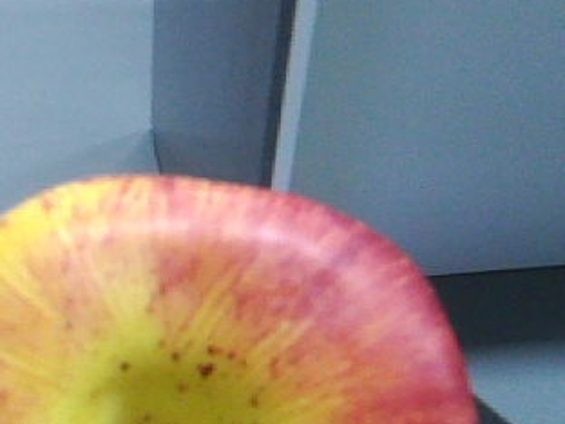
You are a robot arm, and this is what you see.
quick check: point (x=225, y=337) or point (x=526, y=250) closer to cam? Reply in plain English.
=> Closer: point (x=225, y=337)
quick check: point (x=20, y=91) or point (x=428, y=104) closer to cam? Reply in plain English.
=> Closer: point (x=428, y=104)
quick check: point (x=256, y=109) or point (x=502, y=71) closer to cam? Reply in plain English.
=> Closer: point (x=256, y=109)
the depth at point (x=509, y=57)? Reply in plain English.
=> Estimated at 4.4 ft.
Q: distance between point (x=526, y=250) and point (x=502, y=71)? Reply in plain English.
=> Looks like 1.4 ft.
